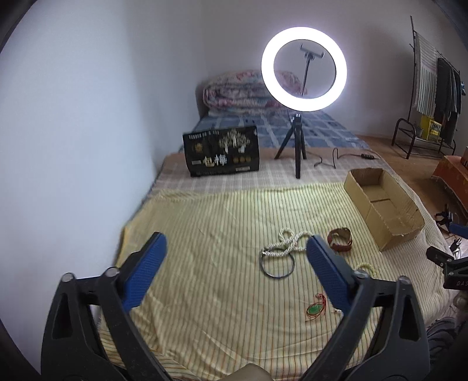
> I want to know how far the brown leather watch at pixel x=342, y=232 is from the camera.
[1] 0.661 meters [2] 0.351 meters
2
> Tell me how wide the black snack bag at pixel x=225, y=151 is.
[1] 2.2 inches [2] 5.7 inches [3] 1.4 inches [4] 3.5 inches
2
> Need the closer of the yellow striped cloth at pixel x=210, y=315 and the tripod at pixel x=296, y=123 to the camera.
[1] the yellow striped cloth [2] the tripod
1
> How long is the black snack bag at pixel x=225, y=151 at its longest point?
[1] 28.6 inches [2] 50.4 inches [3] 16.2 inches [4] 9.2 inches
4
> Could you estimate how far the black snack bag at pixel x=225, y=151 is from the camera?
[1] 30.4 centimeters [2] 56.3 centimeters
2
